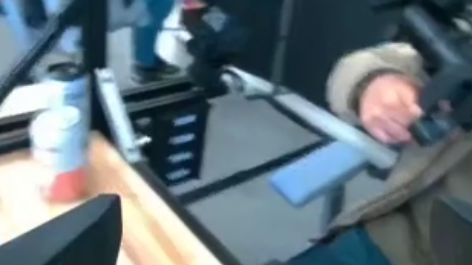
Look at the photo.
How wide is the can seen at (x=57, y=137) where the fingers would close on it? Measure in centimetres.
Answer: approximately 6.6 centimetres
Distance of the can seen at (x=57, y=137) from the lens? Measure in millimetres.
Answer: approximately 619 millimetres
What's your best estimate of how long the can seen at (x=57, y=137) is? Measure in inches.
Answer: approximately 5.0 inches
